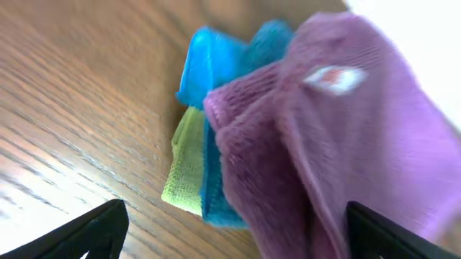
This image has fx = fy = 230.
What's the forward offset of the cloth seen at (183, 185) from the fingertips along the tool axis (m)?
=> 0.052 m.
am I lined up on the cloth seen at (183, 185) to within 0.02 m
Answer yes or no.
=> No.
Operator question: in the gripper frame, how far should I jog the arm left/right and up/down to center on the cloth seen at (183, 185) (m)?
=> 0.032 m to the left, 0.029 m down.
